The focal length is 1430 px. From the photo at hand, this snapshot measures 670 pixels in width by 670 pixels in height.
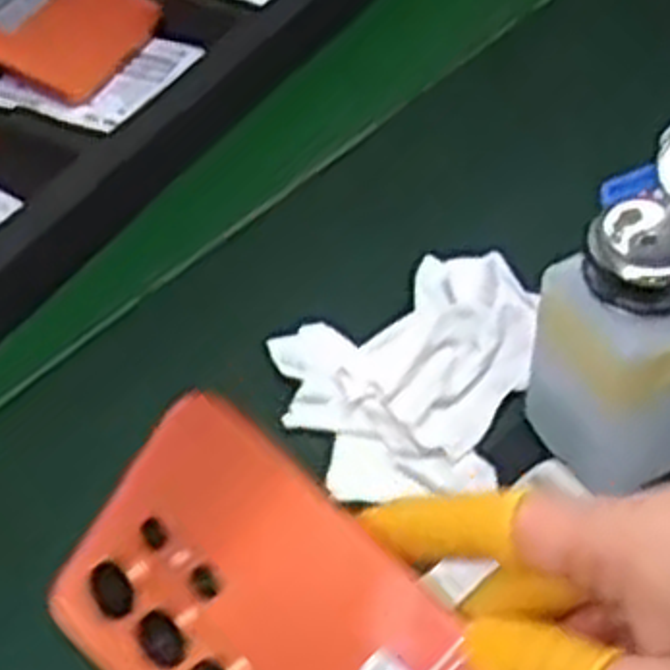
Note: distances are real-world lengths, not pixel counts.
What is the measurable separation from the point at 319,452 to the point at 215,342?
0.215 ft

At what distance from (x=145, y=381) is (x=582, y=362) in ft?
0.581

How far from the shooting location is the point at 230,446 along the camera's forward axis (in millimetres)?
378

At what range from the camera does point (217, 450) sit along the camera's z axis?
14.94 inches

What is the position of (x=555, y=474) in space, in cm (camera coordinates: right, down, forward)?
(7.7, 4.8, 49.4)

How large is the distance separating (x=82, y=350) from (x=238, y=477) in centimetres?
21.1

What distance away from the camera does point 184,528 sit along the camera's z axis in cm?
38.1

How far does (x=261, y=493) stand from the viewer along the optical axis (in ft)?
1.226

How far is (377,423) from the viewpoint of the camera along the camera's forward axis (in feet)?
1.711

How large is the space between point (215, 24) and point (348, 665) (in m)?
0.407

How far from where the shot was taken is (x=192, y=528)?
1.249 feet

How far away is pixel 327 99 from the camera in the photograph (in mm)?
641

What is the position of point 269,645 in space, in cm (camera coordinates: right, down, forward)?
(-1.7, 8.1, 37.0)

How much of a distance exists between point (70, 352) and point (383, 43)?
8.11 inches

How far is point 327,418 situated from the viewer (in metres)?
0.529

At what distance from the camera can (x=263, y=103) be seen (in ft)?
2.118

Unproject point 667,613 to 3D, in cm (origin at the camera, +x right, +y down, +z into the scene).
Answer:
(7.1, 6.0, 30.3)
